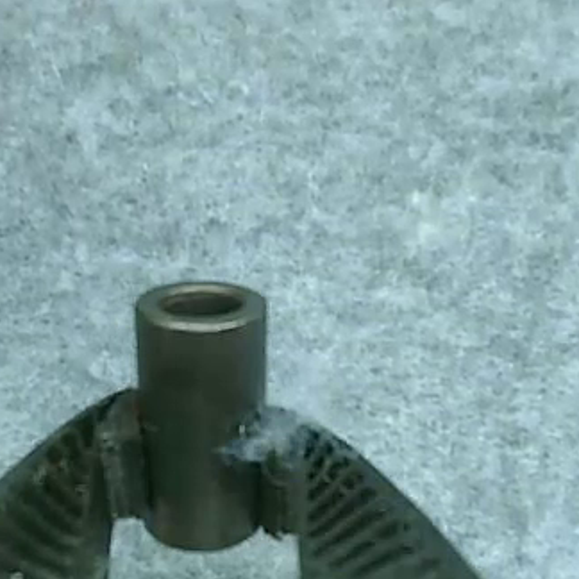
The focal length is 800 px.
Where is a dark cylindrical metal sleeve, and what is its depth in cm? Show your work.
Location: (202, 370)
Opposite edges: (201, 283), (201, 549)
Span in pixels = 549 - 283 = 266 px
Actual span ≈ 3.8 cm
Depth = focal length × actual span / span in pixels = 800 × 3.8 / 266 = 11.4 cm
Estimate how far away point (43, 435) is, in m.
0.157
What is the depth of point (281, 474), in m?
0.110
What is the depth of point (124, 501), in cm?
11.2
